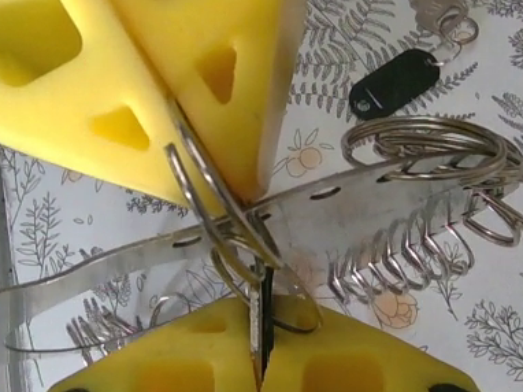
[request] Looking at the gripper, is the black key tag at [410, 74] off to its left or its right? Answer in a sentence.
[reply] In this image, the black key tag at [410, 74] sits on the gripper's right.
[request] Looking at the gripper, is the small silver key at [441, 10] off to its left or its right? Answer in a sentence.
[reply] In this image, the small silver key at [441, 10] sits on the gripper's right.
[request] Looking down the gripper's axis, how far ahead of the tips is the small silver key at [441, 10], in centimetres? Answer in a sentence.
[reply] In the gripper's forward direction, the gap from the tips to the small silver key at [441, 10] measures 20.4 cm.
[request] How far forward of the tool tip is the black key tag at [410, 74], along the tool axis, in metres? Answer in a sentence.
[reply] The along-axis distance from the fingertips to the black key tag at [410, 74] works out to 0.171 m.
